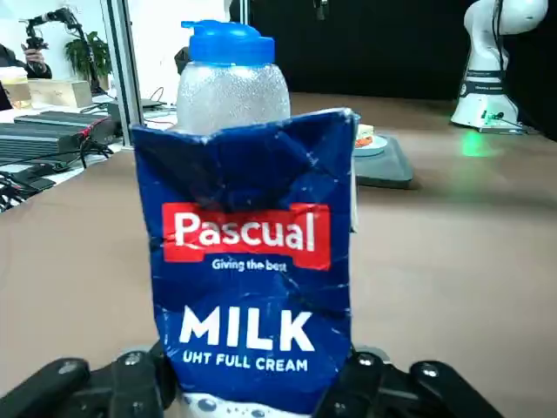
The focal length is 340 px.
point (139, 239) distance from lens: 45.3 cm
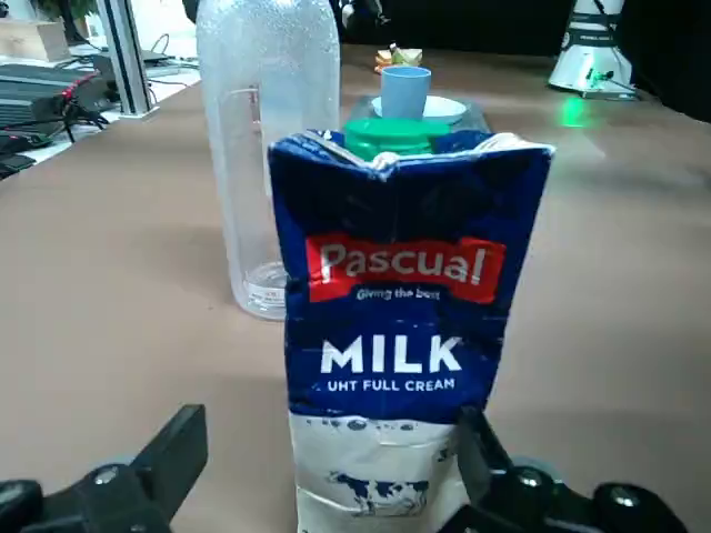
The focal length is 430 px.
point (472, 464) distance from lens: 11.8 cm
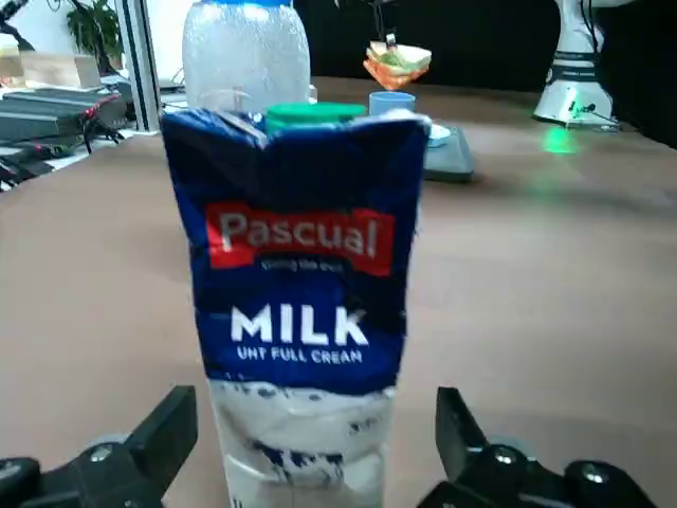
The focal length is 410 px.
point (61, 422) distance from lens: 25.0 cm
